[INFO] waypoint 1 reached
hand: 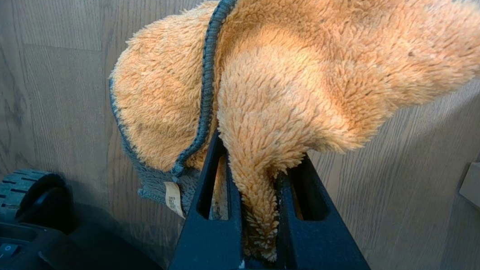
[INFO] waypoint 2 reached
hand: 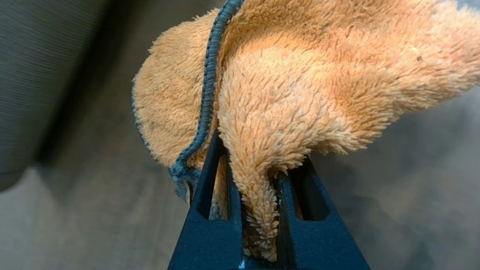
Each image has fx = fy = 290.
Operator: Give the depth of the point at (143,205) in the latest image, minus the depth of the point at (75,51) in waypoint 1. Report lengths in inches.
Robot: -8.5
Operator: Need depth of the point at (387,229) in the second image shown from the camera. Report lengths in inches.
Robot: 5.8
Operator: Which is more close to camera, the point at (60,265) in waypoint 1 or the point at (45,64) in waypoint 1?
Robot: point at (60,265) in waypoint 1
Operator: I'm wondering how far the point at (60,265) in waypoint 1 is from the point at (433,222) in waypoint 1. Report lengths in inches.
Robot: 22.7
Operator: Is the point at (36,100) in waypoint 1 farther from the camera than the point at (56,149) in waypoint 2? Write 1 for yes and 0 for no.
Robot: 1
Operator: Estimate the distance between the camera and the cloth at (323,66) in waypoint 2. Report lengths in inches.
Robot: 3.6
